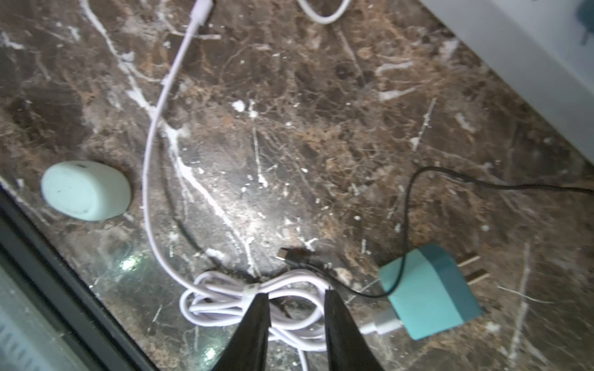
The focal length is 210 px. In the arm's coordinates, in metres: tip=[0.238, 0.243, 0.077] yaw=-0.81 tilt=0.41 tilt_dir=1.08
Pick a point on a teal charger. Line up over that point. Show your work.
Teal charger: pixel (434, 302)
Spot straight below the gripper: (309, 247)
Gap right in the picture ≈ 0.078 m
Gap up in the picture ≈ -0.018 m
Picture right, in the arm's axes = (cos(yaw), sin(yaw)) = (cos(-0.81), sin(-0.81)) = (0.689, -0.724)
Picture up, in the arm's axes = (-sin(yaw), cos(yaw)) = (0.724, 0.689)
Move = gap right × picture right + gap up × picture up = 0.078 × (0.689, -0.724) + (-0.018) × (0.724, 0.689) = (0.041, -0.069) m
Goal = tip + move = (0.238, 0.243) + (0.041, -0.069) = (0.279, 0.174) m
Length of the move = √(0.041² + (-0.069)²) = 0.080 m
Lined up before moving (within 0.02 m)? 0.080 ≥ 0.02, so no
